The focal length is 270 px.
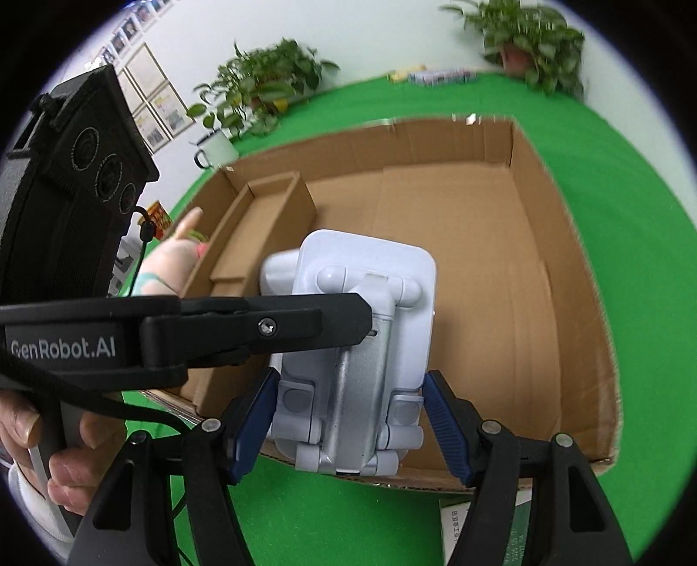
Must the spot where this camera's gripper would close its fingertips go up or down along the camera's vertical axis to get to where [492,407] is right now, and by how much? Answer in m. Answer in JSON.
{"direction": "down", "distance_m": 0.037}

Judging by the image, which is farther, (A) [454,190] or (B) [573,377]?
(A) [454,190]

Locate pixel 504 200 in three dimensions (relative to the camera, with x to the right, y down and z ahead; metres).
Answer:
(0.169, -0.110, 0.244)

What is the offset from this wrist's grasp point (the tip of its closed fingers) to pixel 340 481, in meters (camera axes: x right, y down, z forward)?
(-0.009, 0.097, 0.035)

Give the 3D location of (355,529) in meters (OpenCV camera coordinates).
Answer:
(0.004, 0.164, 0.141)

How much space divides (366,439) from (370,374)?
0.028m

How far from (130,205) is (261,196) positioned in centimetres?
20.9

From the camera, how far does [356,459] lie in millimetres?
98

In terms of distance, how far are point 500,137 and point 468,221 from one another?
0.430 ft

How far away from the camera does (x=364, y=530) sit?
0.454 ft

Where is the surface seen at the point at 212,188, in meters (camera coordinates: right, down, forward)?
(-0.223, -0.181, 0.363)

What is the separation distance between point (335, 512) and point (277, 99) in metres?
0.958

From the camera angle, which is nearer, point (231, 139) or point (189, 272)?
point (189, 272)

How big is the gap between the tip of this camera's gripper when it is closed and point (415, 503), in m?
0.112

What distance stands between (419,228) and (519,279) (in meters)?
0.112

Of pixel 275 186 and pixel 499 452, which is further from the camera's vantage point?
pixel 275 186

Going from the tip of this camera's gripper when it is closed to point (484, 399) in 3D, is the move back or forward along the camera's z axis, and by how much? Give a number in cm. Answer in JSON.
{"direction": "forward", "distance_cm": 3.1}

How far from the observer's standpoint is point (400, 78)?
63.9 centimetres

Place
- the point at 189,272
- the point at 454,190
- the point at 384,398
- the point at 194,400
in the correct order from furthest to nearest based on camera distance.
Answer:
the point at 454,190, the point at 189,272, the point at 194,400, the point at 384,398

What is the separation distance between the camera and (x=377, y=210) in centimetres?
29.2

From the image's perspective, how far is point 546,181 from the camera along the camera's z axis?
166 mm

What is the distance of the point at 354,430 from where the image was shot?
0.326 ft

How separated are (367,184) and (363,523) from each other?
36.4 cm

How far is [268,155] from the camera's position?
346mm

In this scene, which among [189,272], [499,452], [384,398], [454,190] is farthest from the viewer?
[454,190]

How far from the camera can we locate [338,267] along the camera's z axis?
0.368ft

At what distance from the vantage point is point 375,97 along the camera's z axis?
585 mm
